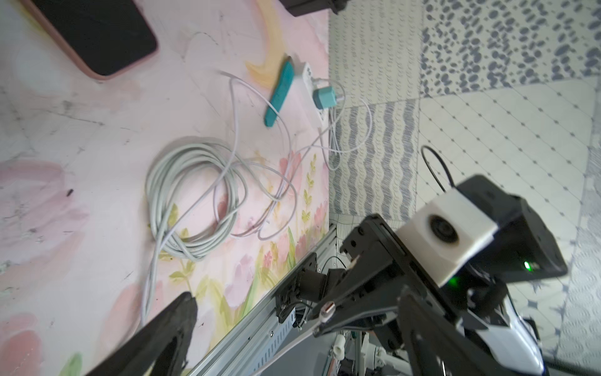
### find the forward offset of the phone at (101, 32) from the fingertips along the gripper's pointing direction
around 5.6 inches

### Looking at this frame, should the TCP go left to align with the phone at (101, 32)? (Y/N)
Y

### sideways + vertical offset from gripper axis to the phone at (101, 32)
left 6.2 inches / up 4.5 inches

